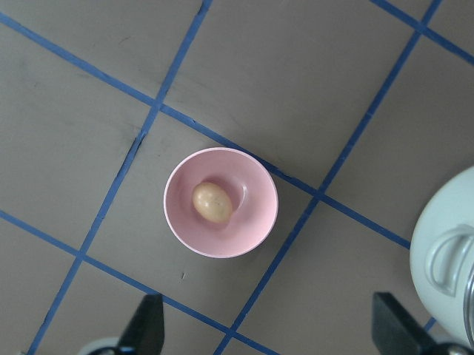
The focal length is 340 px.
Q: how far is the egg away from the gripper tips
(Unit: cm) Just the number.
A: 27
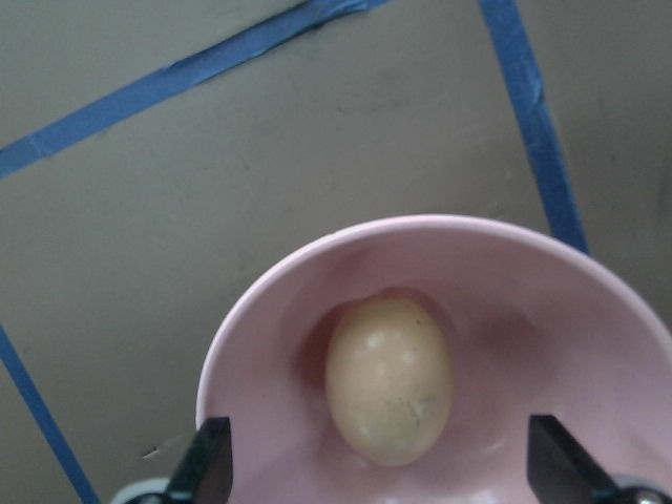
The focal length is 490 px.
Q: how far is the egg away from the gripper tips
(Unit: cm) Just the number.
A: 2
